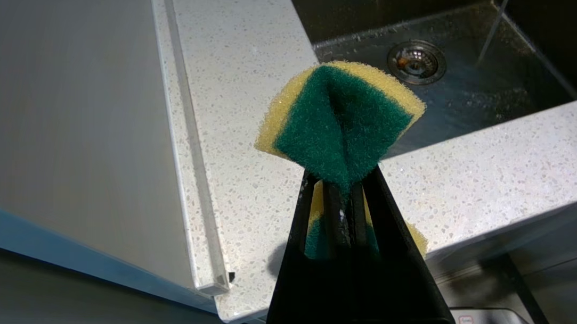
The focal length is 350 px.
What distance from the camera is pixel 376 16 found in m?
0.695

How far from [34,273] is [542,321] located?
3.746 feet

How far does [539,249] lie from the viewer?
31.81 inches

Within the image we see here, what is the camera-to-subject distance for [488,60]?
67.6cm

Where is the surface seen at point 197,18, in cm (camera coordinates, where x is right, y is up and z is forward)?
(-10.8, 17.4, 43.0)

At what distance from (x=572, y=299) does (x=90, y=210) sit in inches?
39.95

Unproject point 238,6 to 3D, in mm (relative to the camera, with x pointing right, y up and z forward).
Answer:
(-59, 191, 433)

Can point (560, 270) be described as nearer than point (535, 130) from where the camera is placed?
No

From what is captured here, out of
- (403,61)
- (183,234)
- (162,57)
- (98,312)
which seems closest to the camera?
(98,312)

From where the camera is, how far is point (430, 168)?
0.319 meters

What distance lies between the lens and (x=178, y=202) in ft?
0.945

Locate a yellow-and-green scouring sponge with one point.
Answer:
(341, 120)

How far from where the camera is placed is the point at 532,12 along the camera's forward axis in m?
0.662

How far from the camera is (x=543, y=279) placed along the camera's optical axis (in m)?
0.831

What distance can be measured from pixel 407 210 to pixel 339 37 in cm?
50.9

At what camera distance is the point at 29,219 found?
0.119m

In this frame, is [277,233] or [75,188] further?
[277,233]

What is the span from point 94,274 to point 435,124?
0.582 m
